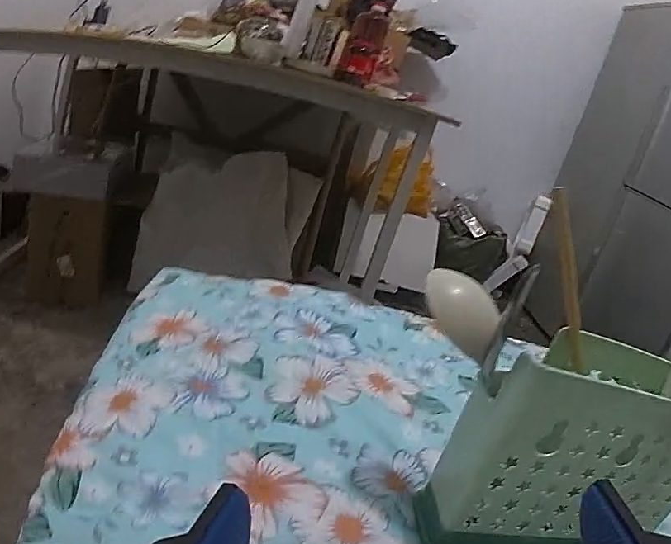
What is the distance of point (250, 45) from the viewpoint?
1189 mm

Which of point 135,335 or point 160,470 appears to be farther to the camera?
point 135,335

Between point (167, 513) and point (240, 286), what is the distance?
286 millimetres

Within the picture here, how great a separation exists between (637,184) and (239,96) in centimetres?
157.3

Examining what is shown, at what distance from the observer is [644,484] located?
258 mm

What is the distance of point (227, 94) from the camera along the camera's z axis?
1.912 metres

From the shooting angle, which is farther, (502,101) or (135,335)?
(502,101)

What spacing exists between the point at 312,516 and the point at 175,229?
1.286 metres

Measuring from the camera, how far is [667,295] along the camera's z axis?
6.209ft

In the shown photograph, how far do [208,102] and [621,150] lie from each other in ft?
5.439

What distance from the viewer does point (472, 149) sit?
2.259 meters

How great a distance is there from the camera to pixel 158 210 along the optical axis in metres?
1.369

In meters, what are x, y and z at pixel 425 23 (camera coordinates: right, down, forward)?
(0.327, -1.039, 1.910)

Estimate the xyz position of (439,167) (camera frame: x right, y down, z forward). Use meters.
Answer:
(0.460, -0.490, 2.282)

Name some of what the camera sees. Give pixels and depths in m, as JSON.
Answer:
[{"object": "pale spoon", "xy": [456, 314], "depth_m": 0.266}, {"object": "green perforated utensil holder", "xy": [572, 446], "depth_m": 0.240}]

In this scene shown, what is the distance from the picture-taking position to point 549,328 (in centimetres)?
203.0

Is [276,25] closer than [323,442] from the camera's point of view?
No

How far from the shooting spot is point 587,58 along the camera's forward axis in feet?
6.864
